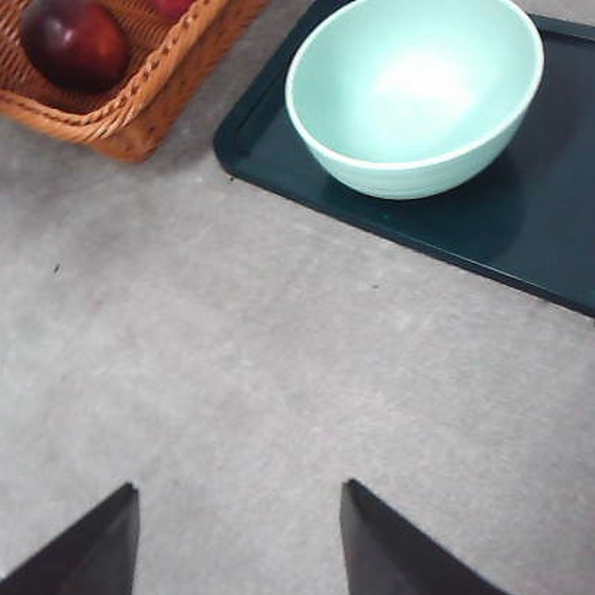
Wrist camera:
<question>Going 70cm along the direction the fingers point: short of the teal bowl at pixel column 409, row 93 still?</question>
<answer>no</answer>
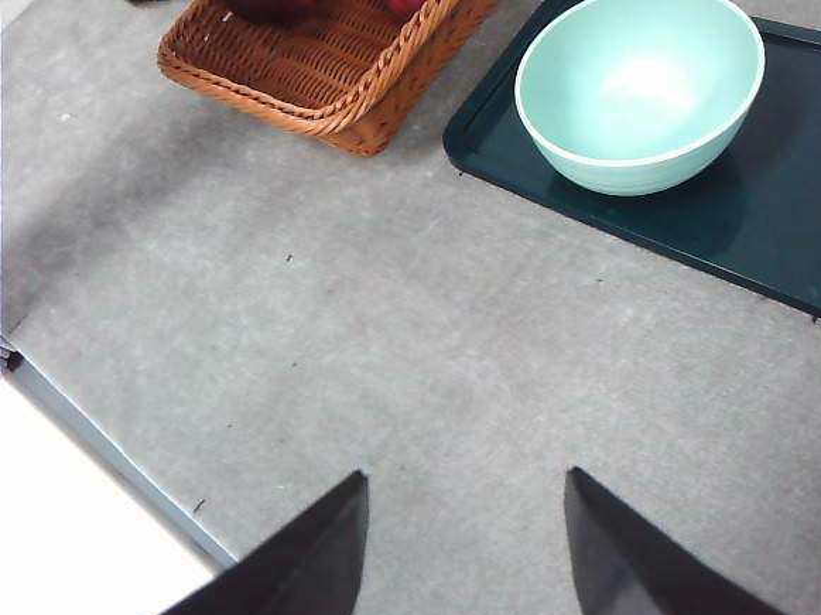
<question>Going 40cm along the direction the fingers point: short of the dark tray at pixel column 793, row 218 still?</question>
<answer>no</answer>
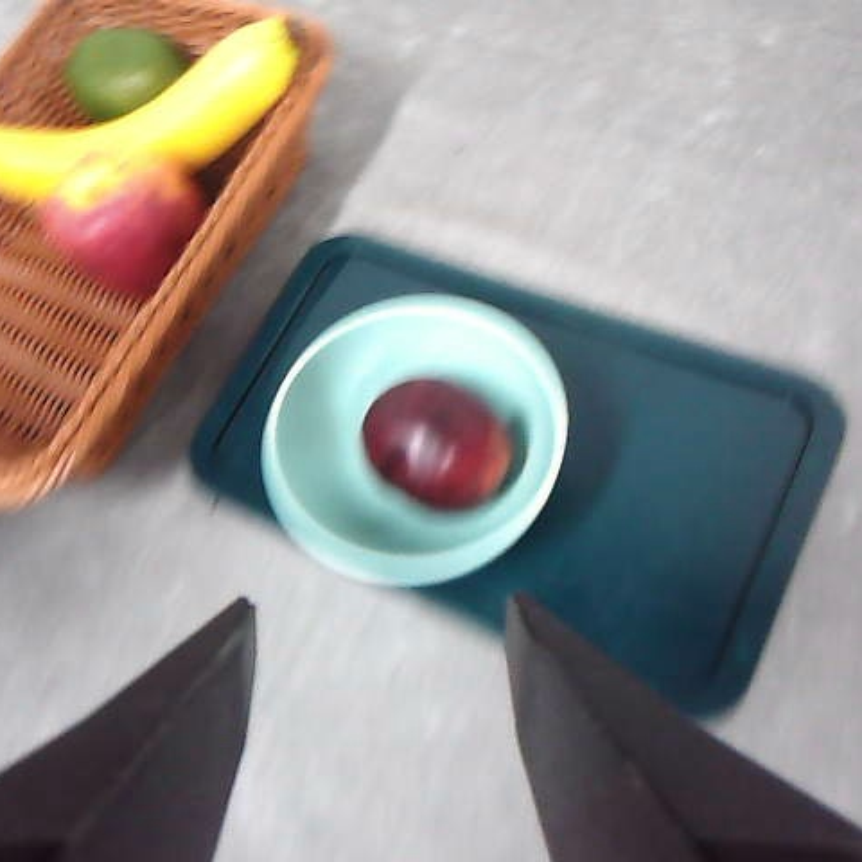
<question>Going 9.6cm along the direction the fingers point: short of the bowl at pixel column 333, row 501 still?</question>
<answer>yes</answer>
